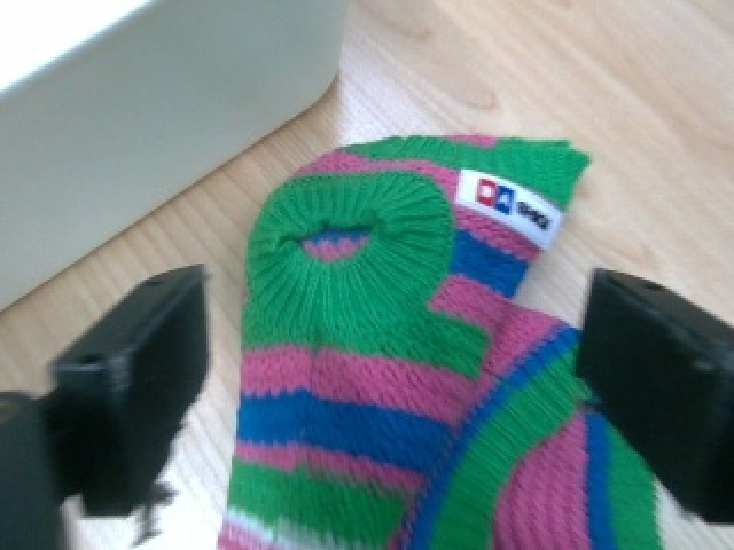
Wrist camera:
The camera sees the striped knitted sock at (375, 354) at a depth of 0.14 m.
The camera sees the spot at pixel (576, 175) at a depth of 0.17 m.
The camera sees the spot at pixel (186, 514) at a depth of 0.15 m.
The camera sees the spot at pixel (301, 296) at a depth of 0.15 m.
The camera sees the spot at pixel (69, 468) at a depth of 0.07 m.
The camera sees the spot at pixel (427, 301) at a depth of 0.15 m.
